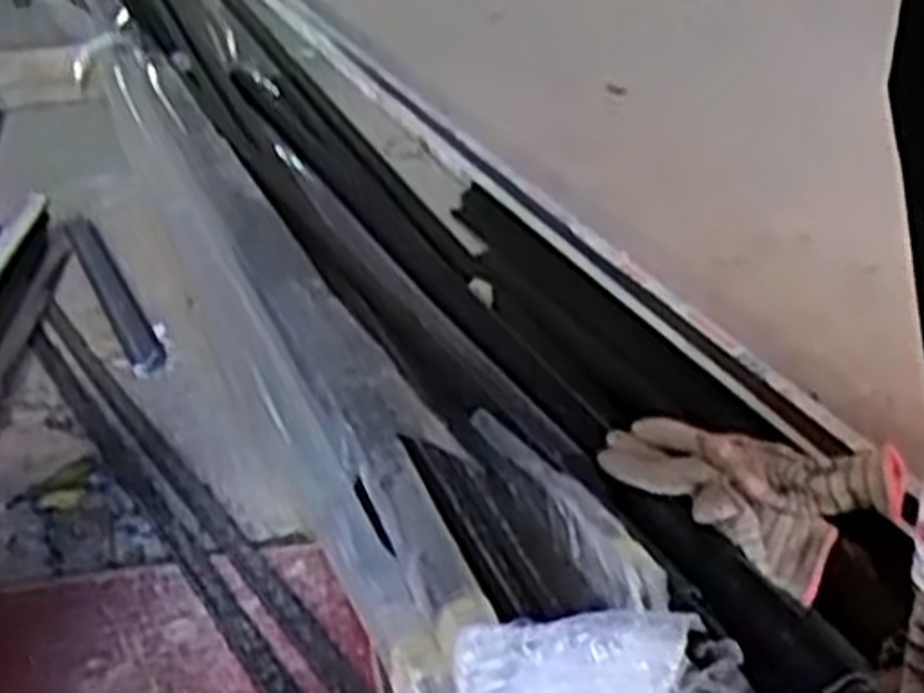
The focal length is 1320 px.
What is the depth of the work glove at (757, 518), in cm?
90.7
